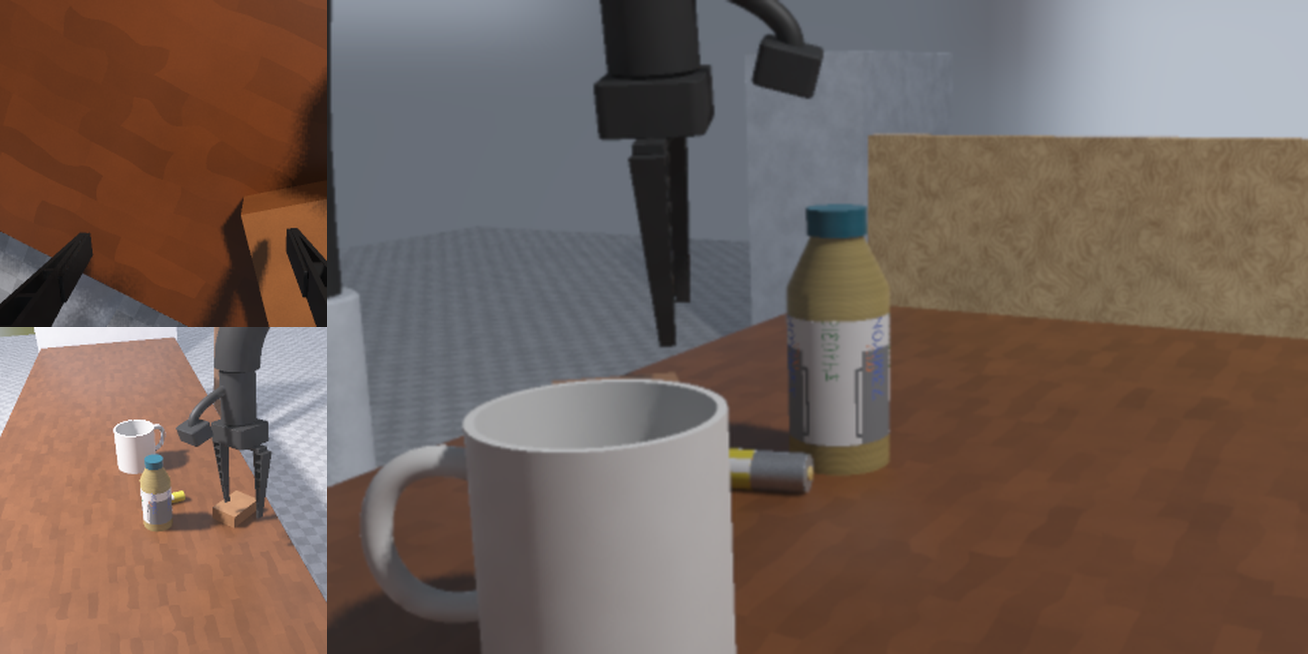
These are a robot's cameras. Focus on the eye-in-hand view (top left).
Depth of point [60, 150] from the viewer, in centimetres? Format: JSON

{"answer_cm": 21}

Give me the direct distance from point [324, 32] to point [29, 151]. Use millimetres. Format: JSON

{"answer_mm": 153}

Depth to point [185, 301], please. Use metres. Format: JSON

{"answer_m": 0.21}

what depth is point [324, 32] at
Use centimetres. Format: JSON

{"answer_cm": 16}

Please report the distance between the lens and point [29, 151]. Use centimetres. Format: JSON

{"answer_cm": 21}

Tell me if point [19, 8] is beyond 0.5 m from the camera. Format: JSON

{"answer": false}

